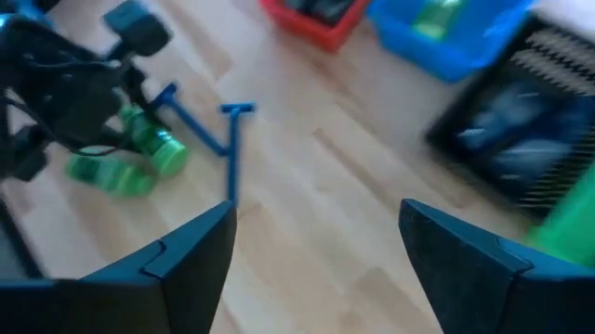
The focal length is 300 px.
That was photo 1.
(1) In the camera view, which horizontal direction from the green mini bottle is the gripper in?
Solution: right
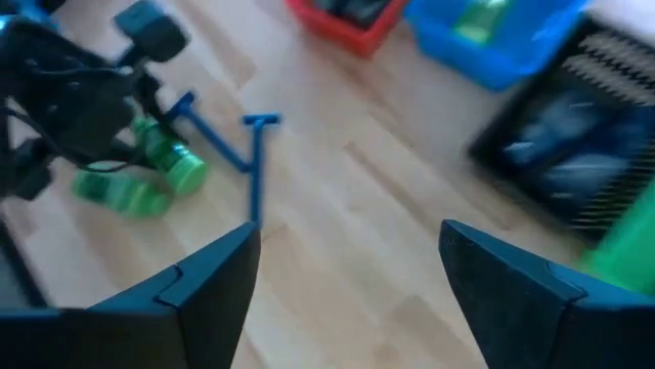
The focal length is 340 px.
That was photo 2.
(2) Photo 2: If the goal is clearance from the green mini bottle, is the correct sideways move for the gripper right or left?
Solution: right
